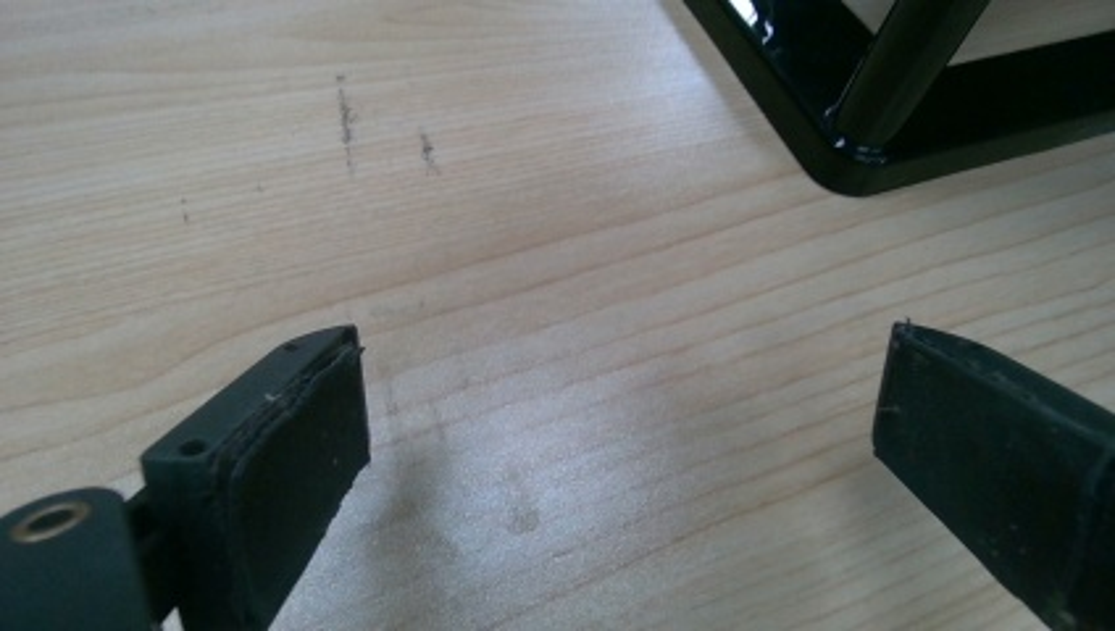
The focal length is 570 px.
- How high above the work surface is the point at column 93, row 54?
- roughly 0.0 inches
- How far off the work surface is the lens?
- roughly 4.6 inches
